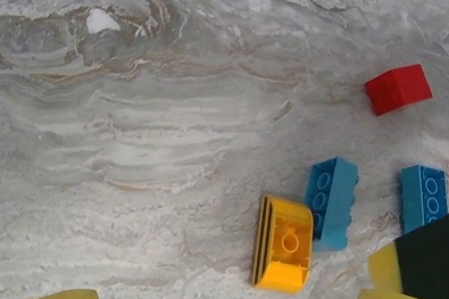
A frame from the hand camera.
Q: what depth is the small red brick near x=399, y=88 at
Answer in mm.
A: 363
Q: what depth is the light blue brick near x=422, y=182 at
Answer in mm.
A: 366
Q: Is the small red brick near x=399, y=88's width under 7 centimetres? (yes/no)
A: Yes.
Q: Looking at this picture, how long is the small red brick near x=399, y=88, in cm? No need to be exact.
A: 5
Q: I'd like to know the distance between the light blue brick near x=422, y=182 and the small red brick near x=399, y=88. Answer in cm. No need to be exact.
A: 8
